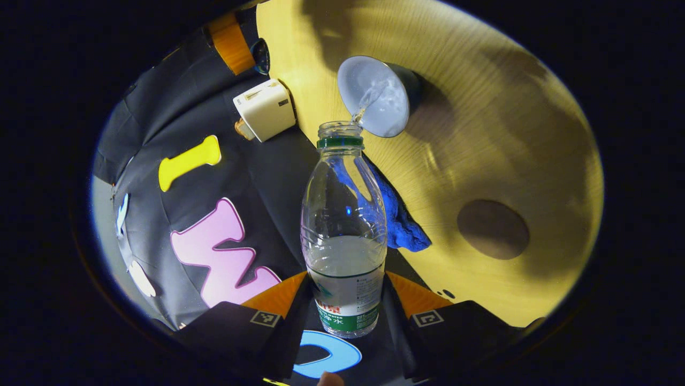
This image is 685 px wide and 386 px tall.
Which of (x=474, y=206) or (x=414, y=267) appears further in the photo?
(x=414, y=267)

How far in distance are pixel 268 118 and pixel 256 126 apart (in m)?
0.048

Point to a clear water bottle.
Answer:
(345, 236)

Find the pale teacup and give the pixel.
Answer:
(374,96)

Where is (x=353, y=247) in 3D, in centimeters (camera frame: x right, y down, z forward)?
(0.4, 3.3, 9.5)

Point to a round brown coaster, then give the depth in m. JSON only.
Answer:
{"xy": [492, 229], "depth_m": 0.144}

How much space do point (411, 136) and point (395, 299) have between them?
7.29 inches

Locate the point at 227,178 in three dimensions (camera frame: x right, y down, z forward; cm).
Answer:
(-38.1, -6.3, 45.5)

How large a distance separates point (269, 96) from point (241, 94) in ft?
0.318

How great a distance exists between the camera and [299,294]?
0.096m

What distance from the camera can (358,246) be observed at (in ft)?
0.315

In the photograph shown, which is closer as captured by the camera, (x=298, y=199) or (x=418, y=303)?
(x=418, y=303)

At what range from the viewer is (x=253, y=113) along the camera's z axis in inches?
15.55

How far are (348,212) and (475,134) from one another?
0.129m

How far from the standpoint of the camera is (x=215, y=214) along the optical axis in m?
0.401

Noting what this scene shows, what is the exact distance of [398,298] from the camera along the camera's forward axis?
3.47 inches

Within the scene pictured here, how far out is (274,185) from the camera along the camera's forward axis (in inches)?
19.14

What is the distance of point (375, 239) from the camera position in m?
0.101

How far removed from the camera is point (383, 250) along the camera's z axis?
107mm
